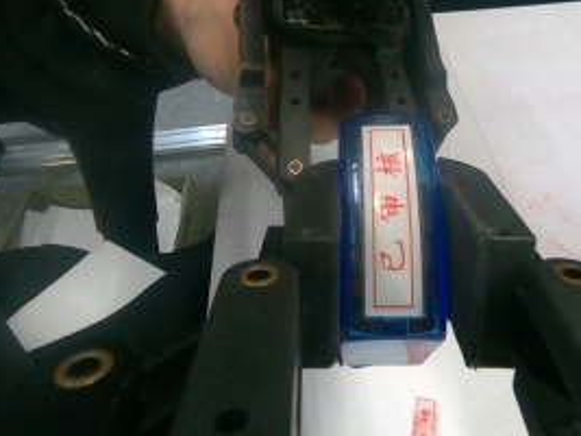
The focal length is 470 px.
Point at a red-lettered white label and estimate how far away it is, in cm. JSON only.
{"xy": [388, 171], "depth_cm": 9.1}
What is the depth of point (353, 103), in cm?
20.4
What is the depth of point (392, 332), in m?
0.083
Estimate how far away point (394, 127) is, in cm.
9.6
